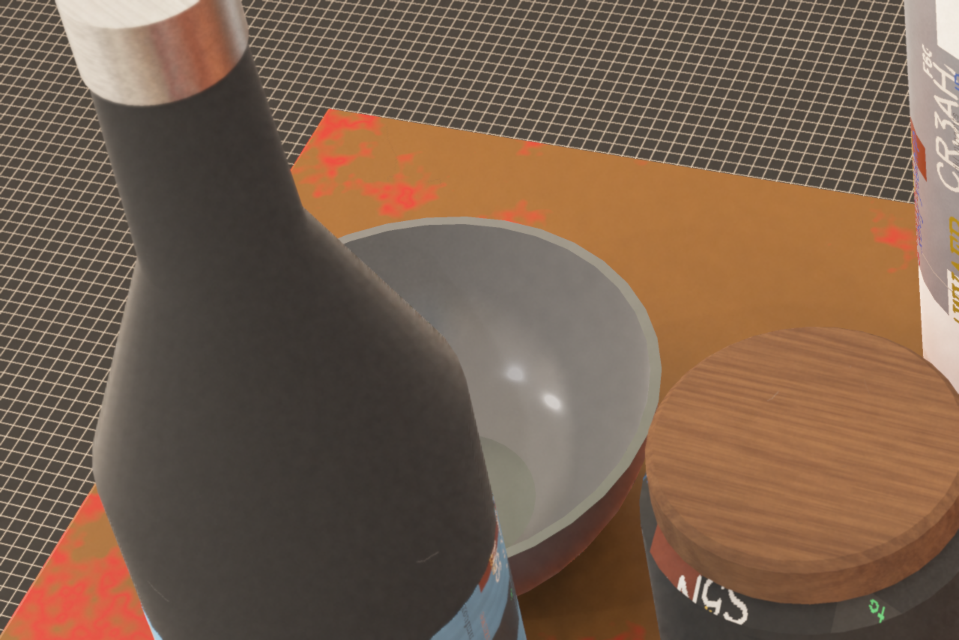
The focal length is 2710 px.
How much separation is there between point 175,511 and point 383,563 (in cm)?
4.1

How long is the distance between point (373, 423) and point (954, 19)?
21.4cm

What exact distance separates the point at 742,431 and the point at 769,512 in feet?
0.084

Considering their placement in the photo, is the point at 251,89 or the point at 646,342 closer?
the point at 251,89

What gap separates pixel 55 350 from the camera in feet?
6.530

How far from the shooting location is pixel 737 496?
2.026ft

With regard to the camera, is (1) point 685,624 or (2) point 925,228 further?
(2) point 925,228

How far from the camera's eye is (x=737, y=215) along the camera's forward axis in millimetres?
826

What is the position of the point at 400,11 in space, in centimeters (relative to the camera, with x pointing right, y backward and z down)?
(-6.4, -220.3, -25.0)

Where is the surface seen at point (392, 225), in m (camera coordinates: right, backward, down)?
(-0.025, -0.770, -0.027)

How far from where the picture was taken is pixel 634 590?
731 mm

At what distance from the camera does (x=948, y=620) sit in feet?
2.055

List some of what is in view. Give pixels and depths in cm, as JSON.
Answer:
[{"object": "jar", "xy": [805, 493], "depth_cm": 61.5}]

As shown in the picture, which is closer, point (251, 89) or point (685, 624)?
point (251, 89)

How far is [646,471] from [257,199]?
178 millimetres

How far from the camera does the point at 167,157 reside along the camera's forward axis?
0.466 m

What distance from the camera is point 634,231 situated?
0.828 m

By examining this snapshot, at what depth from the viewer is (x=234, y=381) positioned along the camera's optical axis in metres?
0.495
